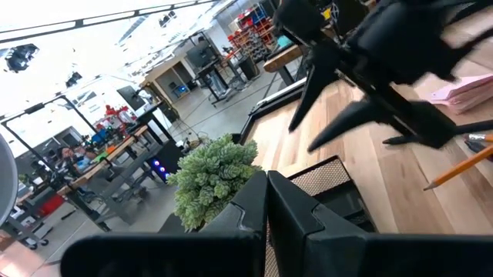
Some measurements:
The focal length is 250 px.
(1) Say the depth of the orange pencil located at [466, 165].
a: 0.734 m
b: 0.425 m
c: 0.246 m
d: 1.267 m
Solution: c: 0.246 m
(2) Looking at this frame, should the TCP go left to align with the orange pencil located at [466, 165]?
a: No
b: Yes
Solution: a: No
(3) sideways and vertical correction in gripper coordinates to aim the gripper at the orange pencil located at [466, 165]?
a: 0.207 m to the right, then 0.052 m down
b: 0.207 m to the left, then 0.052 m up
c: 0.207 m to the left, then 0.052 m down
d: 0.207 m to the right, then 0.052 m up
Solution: a: 0.207 m to the right, then 0.052 m down
